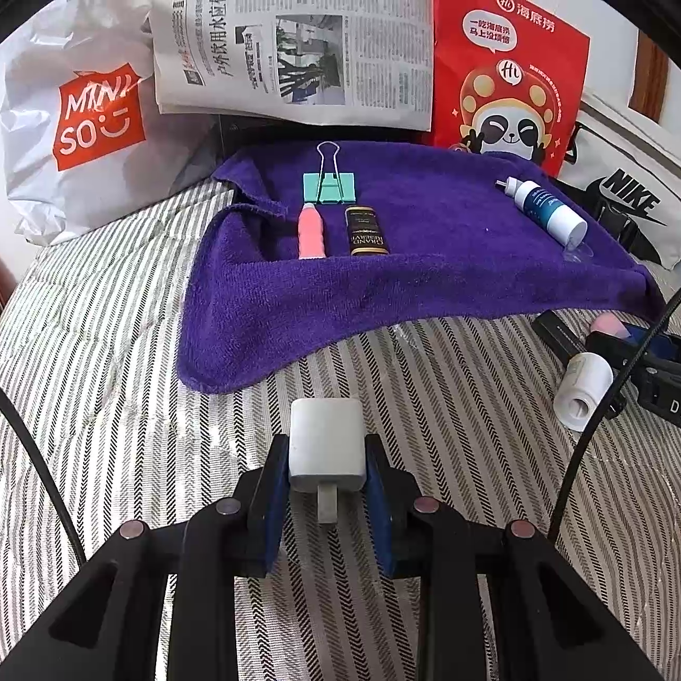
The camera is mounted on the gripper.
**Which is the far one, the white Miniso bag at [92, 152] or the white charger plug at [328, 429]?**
The white Miniso bag

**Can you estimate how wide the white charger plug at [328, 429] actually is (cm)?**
About 2.5 cm

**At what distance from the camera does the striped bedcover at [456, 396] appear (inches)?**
About 5.6 in

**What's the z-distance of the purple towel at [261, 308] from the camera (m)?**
About 0.137 m

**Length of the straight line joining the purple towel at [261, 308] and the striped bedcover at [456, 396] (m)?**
About 0.098 m

